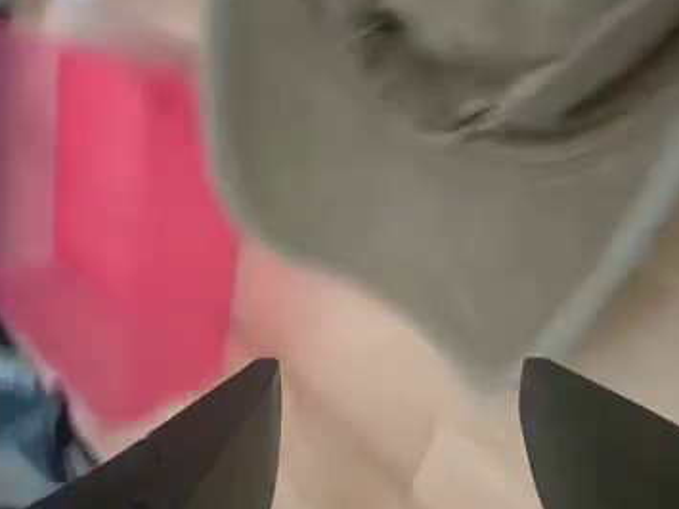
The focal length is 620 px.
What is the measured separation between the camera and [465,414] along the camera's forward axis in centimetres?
24.4

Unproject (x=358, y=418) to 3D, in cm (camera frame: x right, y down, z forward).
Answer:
(0.9, 7.6, 28.6)

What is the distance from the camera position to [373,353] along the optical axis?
27.5 centimetres

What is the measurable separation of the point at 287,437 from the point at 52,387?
31.0cm

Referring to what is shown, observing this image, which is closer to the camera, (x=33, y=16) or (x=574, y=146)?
(x=574, y=146)

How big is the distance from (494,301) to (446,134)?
58mm

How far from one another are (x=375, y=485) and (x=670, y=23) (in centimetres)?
22.5

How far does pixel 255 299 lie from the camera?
1.084 ft

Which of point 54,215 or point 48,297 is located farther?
point 54,215

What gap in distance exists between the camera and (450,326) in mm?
238

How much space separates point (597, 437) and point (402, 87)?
15.0 centimetres

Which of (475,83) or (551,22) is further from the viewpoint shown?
(475,83)

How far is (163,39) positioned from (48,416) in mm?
351

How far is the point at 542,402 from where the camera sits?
95 millimetres

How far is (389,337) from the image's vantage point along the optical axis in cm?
26.8

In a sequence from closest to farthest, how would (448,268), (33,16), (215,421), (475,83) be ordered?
(215,421), (475,83), (448,268), (33,16)

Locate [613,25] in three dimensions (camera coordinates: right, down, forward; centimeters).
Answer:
(5.8, -4.8, 13.2)

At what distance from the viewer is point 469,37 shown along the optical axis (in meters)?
0.181

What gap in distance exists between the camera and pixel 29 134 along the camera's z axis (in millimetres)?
479

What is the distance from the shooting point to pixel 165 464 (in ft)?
0.214

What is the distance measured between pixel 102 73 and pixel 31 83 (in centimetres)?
8.6

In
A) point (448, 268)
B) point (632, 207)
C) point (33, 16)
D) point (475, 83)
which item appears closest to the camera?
point (632, 207)

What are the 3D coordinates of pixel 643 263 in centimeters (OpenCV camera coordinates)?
(9.5, 0.3, 19.2)
